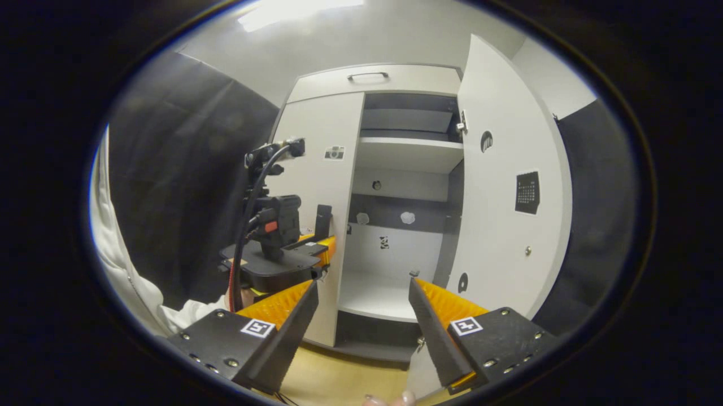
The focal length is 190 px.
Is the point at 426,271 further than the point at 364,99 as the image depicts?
Yes

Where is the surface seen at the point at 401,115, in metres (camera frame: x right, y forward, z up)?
(0.119, 0.479, 0.321)

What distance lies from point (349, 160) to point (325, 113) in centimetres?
17.7

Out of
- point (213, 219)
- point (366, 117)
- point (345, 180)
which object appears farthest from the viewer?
point (213, 219)

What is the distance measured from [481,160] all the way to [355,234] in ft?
1.81

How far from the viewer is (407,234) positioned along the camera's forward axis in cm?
62.3

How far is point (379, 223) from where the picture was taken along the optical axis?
25.87 inches

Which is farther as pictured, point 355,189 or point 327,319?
point 355,189

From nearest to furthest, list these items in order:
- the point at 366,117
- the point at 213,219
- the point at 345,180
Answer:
1. the point at 345,180
2. the point at 366,117
3. the point at 213,219

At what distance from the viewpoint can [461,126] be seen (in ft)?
0.96

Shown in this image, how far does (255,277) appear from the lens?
144 mm

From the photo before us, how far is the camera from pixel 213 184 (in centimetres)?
63.8

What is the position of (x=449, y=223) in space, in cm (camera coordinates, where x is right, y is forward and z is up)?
(25.6, 49.1, -5.4)

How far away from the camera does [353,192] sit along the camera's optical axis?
2.269 feet

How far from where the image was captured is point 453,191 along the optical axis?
18.21 inches

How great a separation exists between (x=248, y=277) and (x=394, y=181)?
1.899 feet

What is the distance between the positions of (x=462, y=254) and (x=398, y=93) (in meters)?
0.43

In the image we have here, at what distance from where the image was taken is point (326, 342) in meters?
0.38

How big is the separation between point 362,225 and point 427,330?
0.60 meters

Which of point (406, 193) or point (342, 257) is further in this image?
point (406, 193)

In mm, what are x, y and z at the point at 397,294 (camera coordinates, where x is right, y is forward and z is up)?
(102, 475, -292)

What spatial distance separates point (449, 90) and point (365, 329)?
75.4cm

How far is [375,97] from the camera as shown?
15.39 inches
